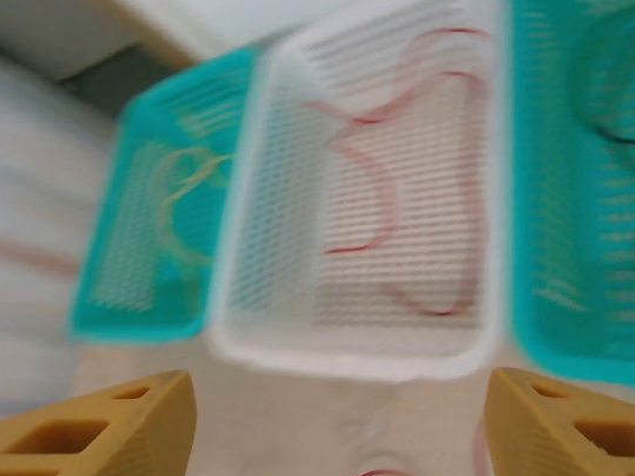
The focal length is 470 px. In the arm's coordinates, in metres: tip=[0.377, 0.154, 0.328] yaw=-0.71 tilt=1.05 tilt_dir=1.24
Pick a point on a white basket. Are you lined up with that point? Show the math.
White basket: at (300, 307)
Going straight down, the gripper lands at: (584, 438)
Error right in the image ≈ -0.243 m
Error up in the image ≈ 0.130 m
Image right, in the arm's axes = (cos(yaw), sin(yaw)) = (cos(-0.71), sin(-0.71)) = (0.758, -0.652)
Image up, in the arm's axes = (-sin(yaw), cos(yaw)) = (0.652, 0.758)
Move = error right * image right + error up * image up = -0.243 * (0.758, -0.652) + 0.130 * (0.652, 0.758) = (-0.099, 0.257) m
Goal = tip + move = (0.377, 0.154) + (-0.099, 0.257) = (0.278, 0.411) m
Distance to move = sqrt((-0.099)^2 + 0.257^2) = 0.275 m
Lined up (within 0.02 m)? 0.275 >= 0.02, so no
